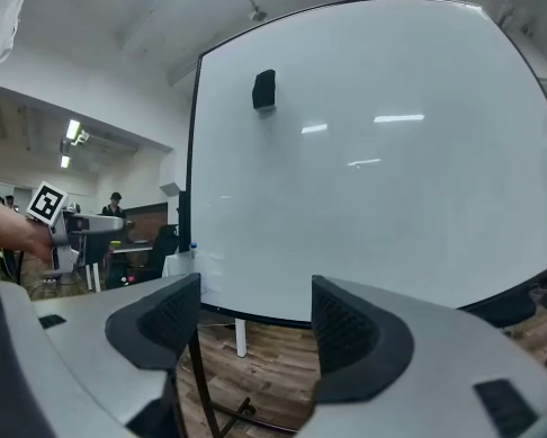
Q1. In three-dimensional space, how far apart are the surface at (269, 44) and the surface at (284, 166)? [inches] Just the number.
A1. 16.5

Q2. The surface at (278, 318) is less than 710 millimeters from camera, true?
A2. yes

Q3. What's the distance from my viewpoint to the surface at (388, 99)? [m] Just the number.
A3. 0.278

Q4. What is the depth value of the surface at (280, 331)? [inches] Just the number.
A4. 59.8

